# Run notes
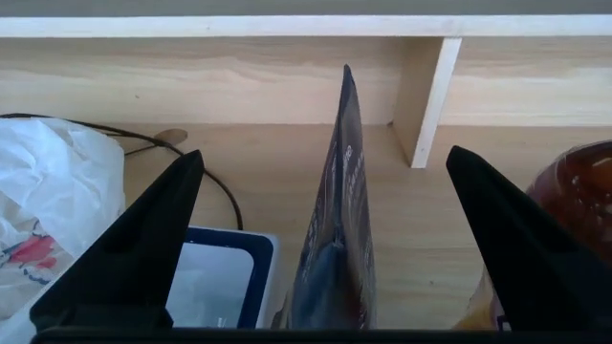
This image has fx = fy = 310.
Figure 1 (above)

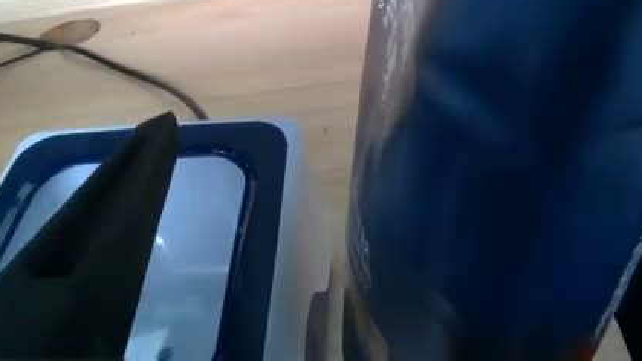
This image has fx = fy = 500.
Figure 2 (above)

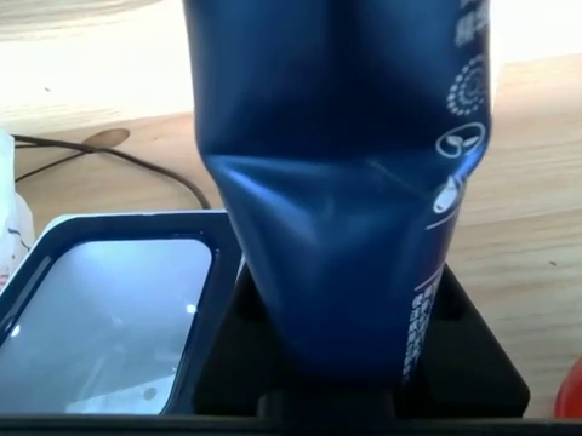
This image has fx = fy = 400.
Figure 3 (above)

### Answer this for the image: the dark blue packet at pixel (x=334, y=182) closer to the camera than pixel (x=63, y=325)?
Yes

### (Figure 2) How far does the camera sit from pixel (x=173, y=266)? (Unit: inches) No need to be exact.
It's about 5 inches away.

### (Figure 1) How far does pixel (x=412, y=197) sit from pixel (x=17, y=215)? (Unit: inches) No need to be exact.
I'd say 16 inches.

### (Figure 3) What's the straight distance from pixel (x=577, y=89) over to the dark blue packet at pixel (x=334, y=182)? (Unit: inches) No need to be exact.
The distance is about 15 inches.

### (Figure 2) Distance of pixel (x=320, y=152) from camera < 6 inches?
No

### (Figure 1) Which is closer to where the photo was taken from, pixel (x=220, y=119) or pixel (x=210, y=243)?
Pixel (x=210, y=243) is nearer the lens.

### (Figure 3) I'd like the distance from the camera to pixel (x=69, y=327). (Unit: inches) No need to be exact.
Maybe 5 inches.

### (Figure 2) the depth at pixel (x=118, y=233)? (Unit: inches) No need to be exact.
Close to 3 inches.

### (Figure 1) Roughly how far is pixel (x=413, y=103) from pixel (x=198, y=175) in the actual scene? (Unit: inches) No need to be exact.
~12 inches

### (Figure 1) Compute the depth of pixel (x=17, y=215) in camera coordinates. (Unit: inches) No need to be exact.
The depth is 12 inches.

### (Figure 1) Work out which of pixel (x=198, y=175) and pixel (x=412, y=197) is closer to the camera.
Pixel (x=198, y=175) is nearer the lens.

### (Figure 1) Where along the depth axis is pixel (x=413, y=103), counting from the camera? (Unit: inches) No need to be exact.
Depth: 14 inches.

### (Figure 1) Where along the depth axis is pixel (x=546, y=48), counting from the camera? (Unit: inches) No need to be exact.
Depth: 15 inches.

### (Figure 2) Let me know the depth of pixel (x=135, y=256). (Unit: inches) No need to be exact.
It's 4 inches away.

